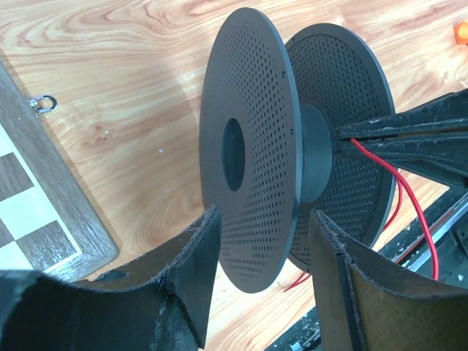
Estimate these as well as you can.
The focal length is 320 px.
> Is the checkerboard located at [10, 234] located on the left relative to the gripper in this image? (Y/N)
Y
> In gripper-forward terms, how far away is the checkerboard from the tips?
35 mm
